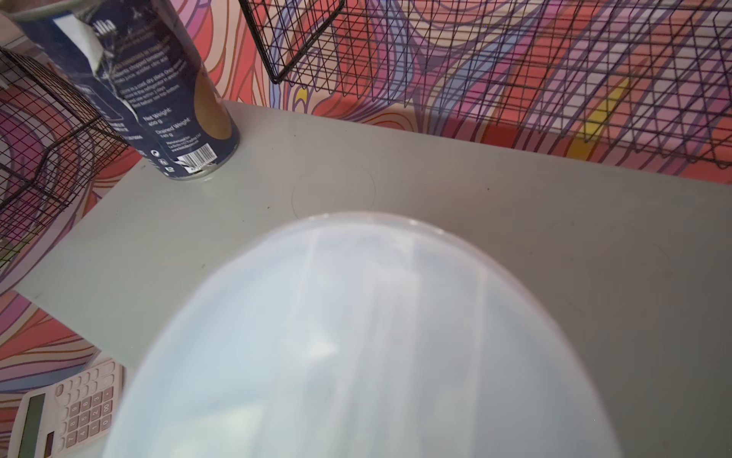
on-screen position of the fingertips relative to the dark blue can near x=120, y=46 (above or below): below
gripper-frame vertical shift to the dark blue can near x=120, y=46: 10.7 centimetres up
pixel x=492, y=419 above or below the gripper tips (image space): below
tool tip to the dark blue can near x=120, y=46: 19.0 centimetres
